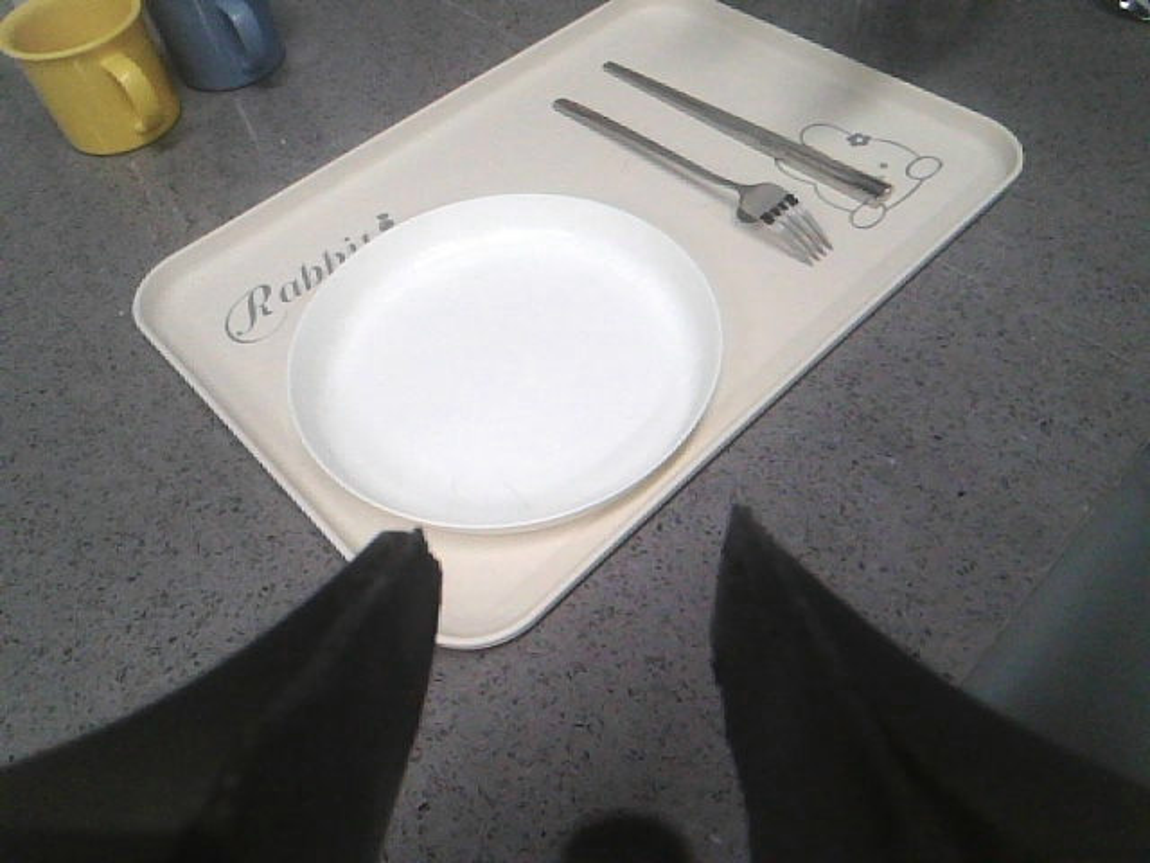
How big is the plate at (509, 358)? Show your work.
Actual size: about 18.1 cm
Edge pixels: (290, 373), (721, 351)
Size in pixels = sqrt((721 - 290)^2 + (373 - 351)^2) = 432 px
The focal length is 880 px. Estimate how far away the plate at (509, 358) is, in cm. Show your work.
Distance = focal length * actual size / size in pixels = 880 * 18.1 / 432 = 36.9 cm
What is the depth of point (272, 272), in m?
0.44
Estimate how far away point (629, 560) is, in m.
0.33
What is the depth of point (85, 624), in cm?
33.1
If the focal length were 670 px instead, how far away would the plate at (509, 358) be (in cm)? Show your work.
Distance = focal length * actual size / size in pixels = 670 * 18.1 / 432 = 28.1 cm
